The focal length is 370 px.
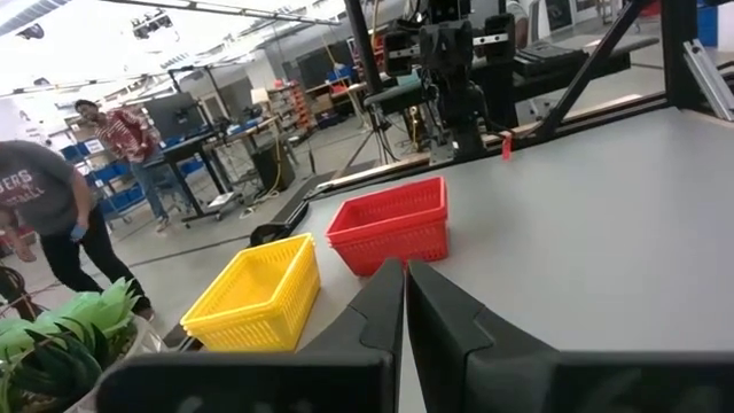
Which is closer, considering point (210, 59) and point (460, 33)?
point (460, 33)

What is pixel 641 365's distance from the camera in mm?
35

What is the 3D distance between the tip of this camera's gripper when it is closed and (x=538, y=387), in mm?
72

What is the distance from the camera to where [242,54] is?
15.041 ft

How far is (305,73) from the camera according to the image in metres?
4.584

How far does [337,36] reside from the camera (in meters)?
4.679

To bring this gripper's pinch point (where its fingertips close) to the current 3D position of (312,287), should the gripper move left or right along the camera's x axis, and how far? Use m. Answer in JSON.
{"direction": "left", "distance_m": 0.088}

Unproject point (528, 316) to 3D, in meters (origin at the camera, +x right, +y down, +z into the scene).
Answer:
(0.148, 0.100, 0.347)

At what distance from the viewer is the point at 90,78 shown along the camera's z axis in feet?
13.689

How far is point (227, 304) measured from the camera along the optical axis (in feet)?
1.595

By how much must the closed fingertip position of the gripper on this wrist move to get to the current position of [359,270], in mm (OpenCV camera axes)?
(-25, 64, 407)

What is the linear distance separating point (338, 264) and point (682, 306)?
1.335 ft

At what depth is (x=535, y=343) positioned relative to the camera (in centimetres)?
6.0

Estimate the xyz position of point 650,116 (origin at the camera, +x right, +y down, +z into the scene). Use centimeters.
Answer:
(49.6, -16.6, 65.0)

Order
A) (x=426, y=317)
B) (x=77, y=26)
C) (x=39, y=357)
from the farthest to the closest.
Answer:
(x=77, y=26) > (x=39, y=357) > (x=426, y=317)

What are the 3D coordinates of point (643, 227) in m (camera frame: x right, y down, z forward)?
(0.295, 0.019, 0.397)

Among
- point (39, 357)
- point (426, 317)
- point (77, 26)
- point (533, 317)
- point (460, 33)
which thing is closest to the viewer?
point (426, 317)

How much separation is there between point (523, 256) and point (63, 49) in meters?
5.343

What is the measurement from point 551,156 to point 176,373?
2.338 ft

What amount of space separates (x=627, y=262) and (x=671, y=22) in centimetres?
50.4

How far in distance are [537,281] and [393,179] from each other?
1.607 feet

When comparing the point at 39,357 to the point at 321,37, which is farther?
the point at 321,37

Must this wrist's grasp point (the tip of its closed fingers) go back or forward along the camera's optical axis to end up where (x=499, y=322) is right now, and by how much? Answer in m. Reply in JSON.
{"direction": "back", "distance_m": 0.042}

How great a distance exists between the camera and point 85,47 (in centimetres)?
408.8

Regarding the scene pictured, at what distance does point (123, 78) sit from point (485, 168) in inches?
194.81

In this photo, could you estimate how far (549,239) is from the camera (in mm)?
440

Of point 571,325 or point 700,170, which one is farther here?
point 700,170
